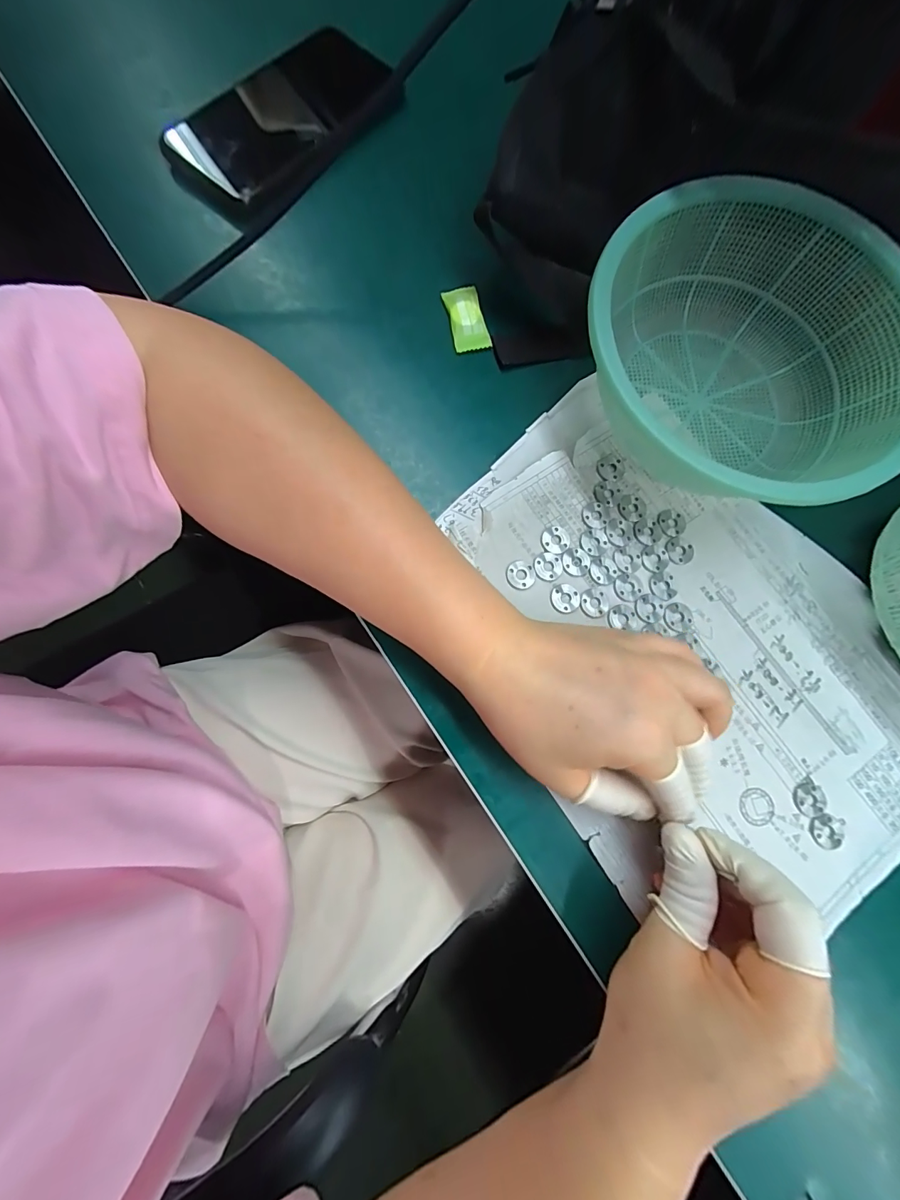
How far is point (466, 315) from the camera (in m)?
0.271
